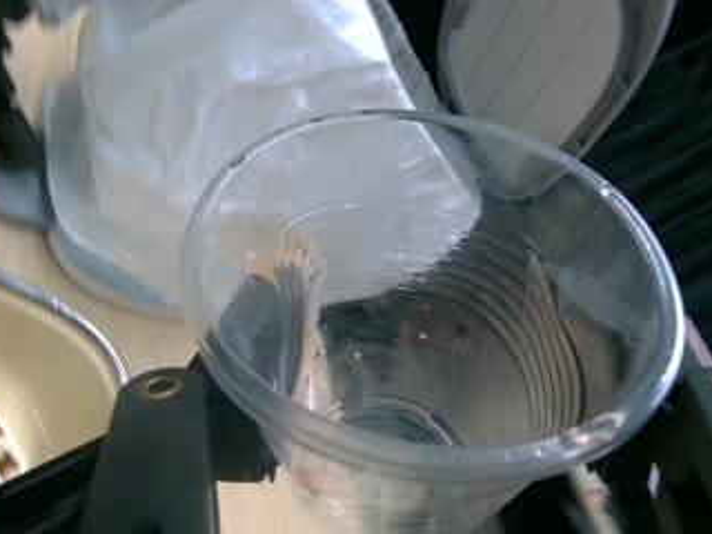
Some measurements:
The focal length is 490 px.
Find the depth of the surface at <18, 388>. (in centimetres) around 15.4 centimetres
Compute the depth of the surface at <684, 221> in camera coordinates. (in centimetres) around 219.3 centimetres
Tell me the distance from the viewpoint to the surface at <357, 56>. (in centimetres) around 21.1 centimetres
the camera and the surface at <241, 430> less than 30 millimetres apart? no
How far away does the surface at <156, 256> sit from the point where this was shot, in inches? around 10.7 inches
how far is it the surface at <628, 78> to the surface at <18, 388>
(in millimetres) around 297 millimetres
